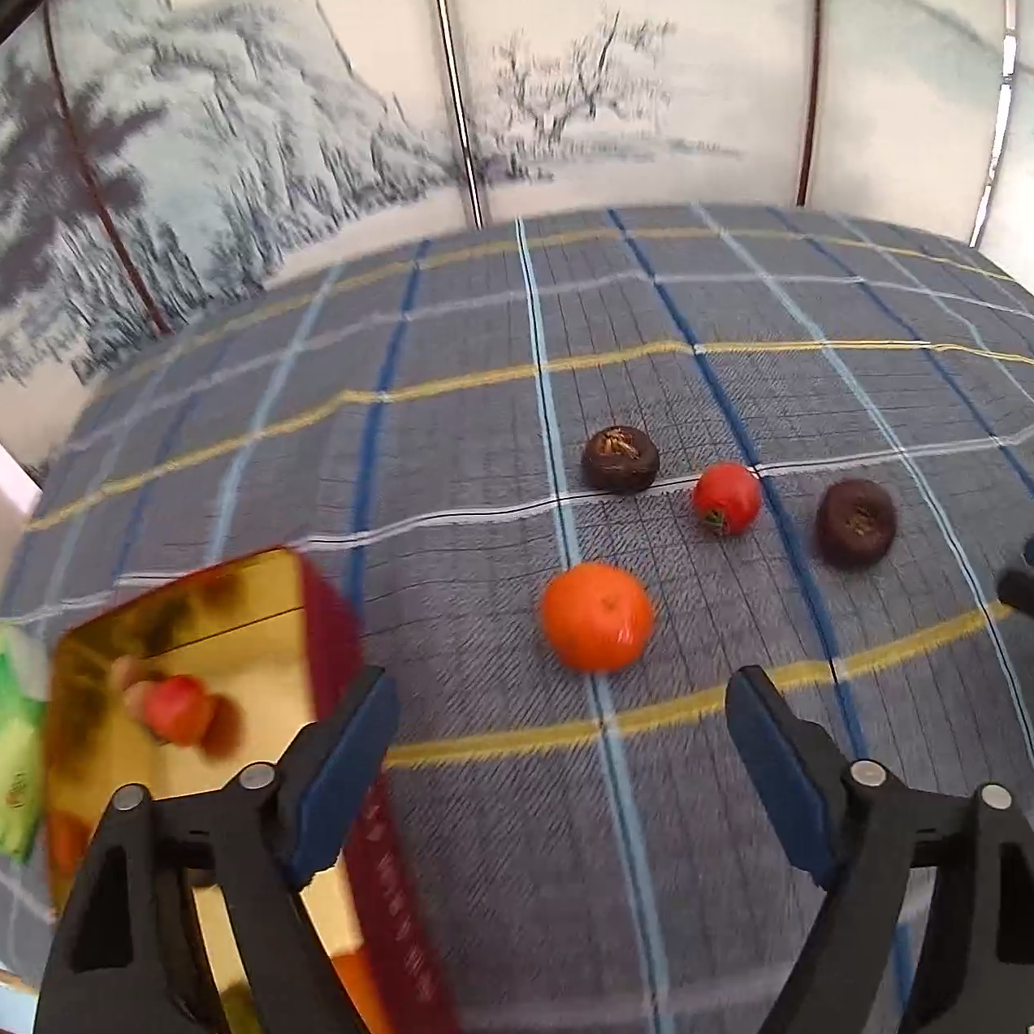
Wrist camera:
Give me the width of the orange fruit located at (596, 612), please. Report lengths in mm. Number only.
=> 39
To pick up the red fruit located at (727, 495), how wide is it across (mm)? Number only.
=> 31
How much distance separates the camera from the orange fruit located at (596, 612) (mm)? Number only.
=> 172
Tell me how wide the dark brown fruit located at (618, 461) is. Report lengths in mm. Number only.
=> 36
